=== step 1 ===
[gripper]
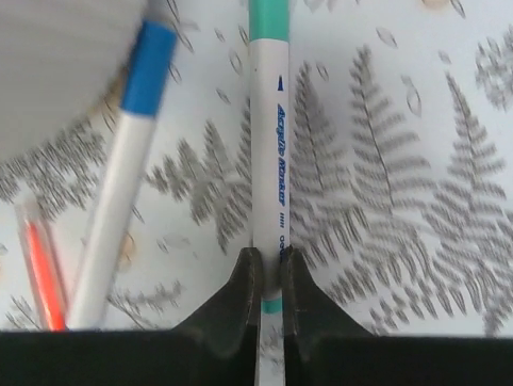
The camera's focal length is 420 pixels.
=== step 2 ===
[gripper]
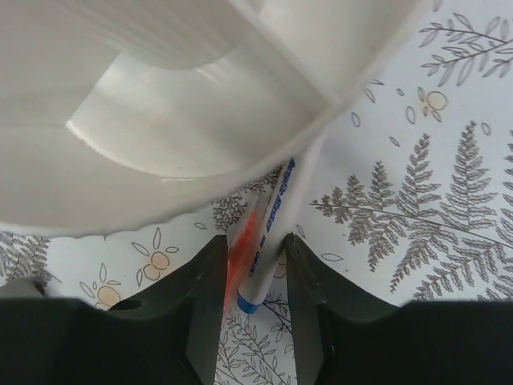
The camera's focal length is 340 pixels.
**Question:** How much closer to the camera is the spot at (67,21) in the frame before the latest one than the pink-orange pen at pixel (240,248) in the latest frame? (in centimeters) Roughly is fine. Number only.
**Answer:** 6

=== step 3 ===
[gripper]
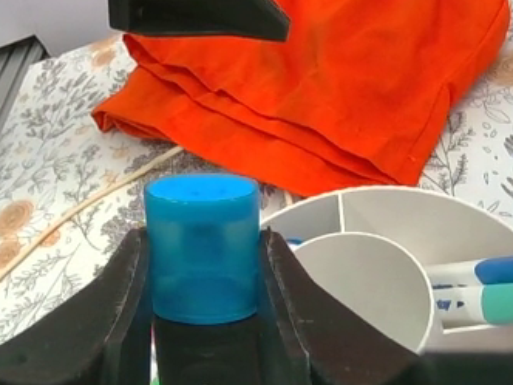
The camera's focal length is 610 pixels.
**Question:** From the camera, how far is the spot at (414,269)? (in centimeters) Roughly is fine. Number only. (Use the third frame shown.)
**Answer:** 21

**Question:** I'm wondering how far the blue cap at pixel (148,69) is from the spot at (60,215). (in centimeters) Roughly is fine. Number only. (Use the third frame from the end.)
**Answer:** 7

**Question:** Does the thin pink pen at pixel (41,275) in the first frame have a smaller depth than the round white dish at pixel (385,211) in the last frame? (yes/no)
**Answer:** yes

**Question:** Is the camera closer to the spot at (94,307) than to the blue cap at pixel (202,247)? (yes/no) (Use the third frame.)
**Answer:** yes

